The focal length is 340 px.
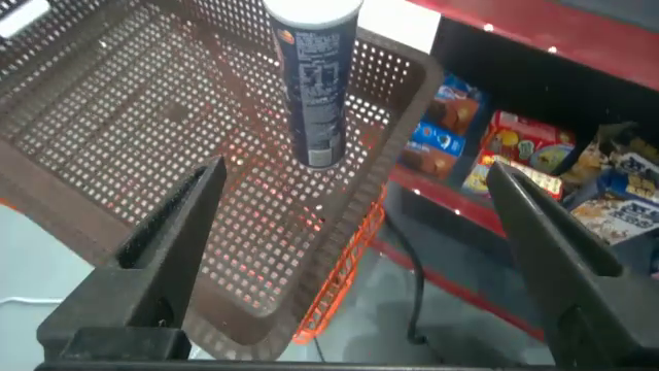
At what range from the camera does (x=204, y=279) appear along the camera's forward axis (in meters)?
0.347

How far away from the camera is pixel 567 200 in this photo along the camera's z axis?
65.2 centimetres

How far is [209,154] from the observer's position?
406 millimetres
